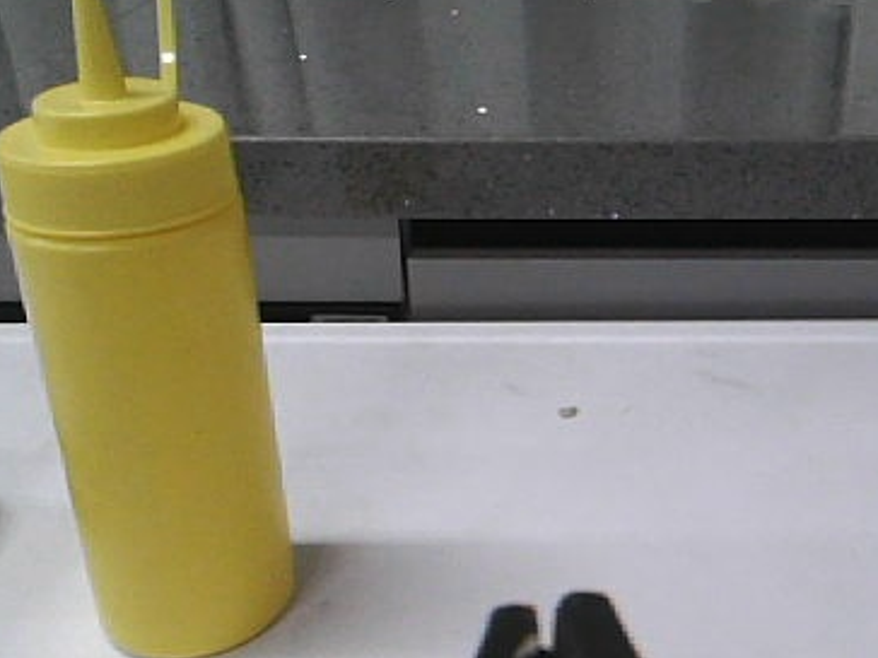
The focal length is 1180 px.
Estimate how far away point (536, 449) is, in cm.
48.6
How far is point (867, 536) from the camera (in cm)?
43.0
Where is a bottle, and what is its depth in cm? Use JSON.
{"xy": [126, 213], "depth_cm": 30.2}
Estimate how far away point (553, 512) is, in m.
0.446
